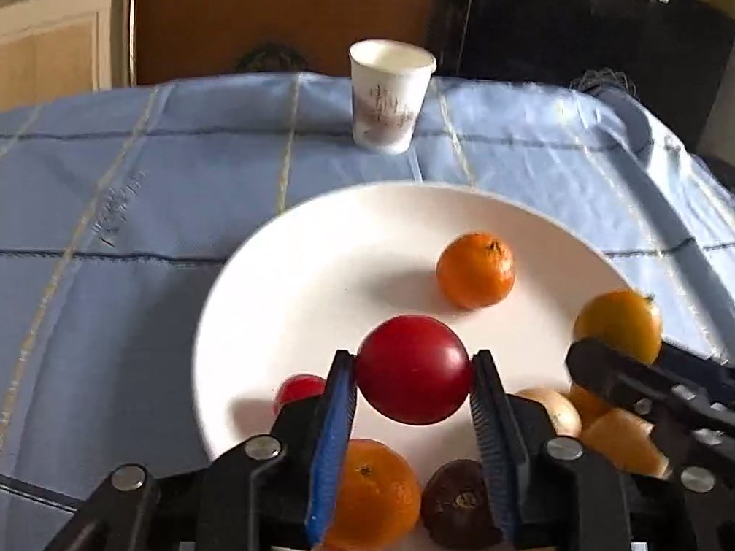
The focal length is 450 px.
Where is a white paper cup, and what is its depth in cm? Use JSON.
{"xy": [390, 95], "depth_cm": 34.6}
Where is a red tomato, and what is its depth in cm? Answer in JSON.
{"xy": [413, 368], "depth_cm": 11.0}
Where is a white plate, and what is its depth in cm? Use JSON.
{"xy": [287, 284], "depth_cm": 24.4}
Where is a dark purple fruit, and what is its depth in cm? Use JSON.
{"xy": [460, 505], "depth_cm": 16.2}
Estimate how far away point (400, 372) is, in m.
0.110
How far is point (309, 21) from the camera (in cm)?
101.8
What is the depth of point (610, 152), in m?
0.471
